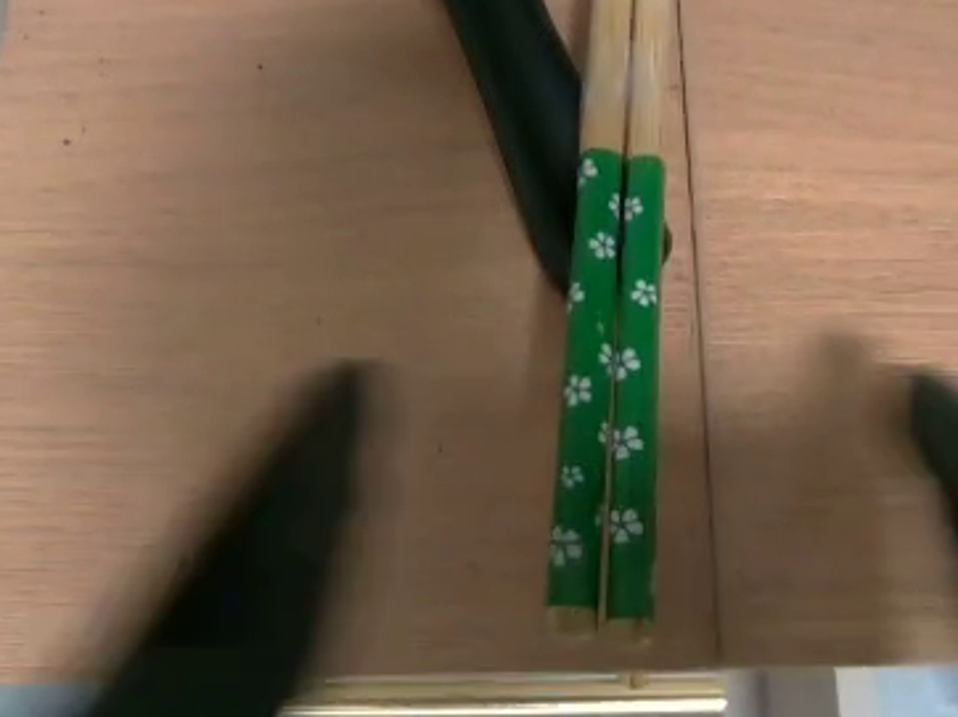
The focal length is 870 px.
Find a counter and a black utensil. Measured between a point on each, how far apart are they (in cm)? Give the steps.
Counter: pixel (130, 464), depth ≈ 14.5 cm
Black utensil: pixel (501, 93), depth ≈ 16.0 cm
Offset in the image plane ≈ 9.1 cm
Depth offset = 16.0 − 14.5 = 1.5 cm
Total distance = √(offset in the image plane² + depth offset²) = √(9.1² + 1.5²) = 9.2 cm
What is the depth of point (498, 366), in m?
0.153
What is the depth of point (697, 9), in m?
0.185
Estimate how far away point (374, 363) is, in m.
0.152
